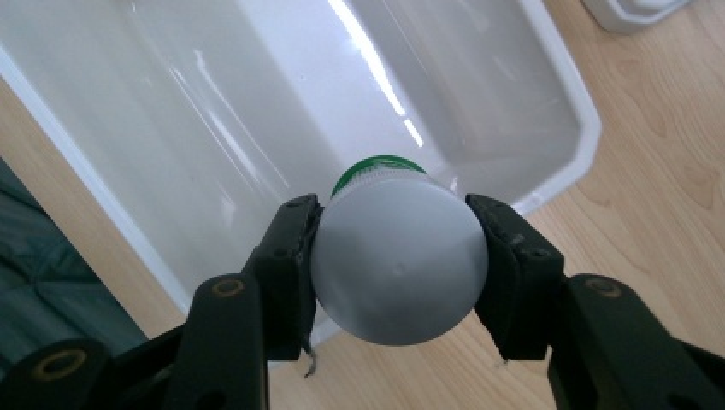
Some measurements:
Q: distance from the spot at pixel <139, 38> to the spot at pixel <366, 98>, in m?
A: It comes to 0.157 m.
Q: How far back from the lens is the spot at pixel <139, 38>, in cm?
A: 24.7 cm, roughly.
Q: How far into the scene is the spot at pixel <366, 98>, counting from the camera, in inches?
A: It's 10.1 in away.
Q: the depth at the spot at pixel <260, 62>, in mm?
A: Around 253 mm.
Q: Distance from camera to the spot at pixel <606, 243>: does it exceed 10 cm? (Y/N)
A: Y
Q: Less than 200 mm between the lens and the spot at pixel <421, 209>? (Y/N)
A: Y
